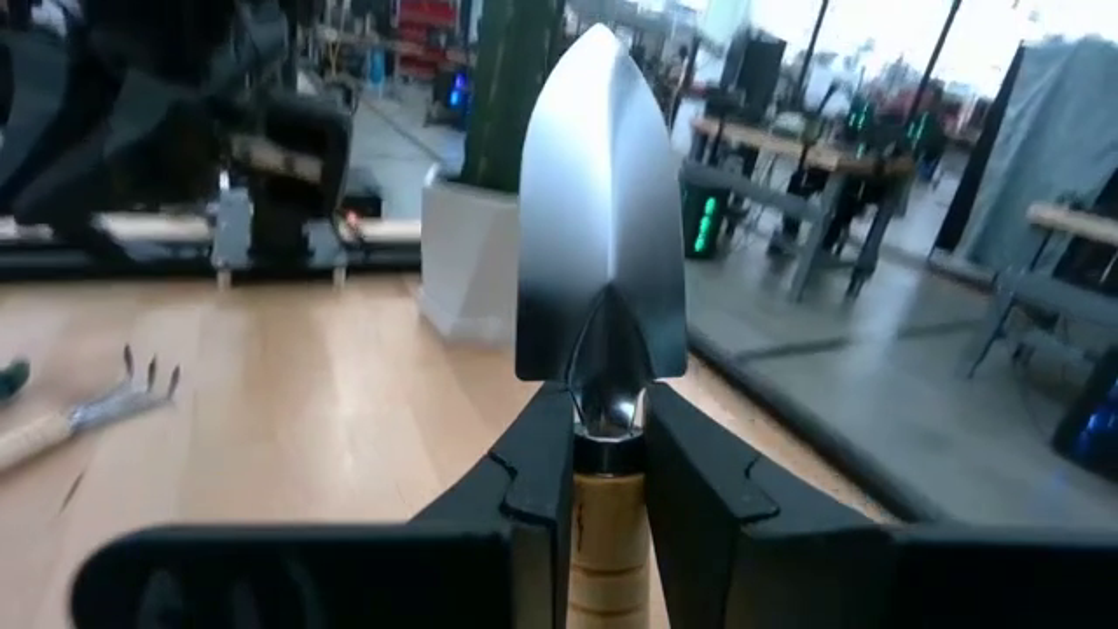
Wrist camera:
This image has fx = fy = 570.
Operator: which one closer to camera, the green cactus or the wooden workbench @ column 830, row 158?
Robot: green cactus
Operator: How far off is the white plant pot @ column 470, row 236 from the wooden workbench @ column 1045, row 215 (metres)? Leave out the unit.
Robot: 2.739
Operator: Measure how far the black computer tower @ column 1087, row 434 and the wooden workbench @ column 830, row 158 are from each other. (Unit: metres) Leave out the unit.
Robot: 1.620
